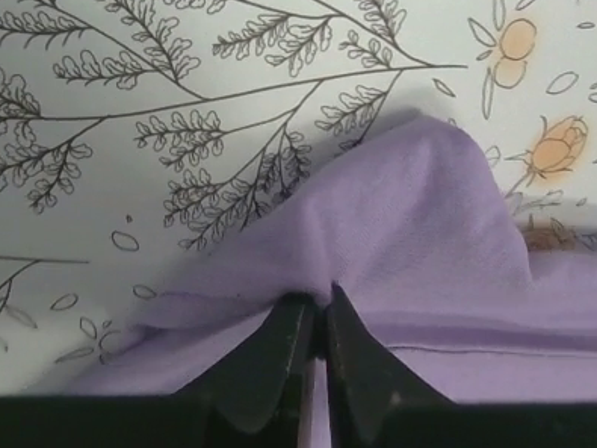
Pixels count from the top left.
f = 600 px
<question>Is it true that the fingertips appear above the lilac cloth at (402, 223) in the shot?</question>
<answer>No.</answer>
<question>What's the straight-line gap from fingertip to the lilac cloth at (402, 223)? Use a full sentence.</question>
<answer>The lilac cloth is located 2.9 centimeters from the end effector's fingertips.</answer>
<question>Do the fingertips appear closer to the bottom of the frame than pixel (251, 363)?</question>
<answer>No.</answer>
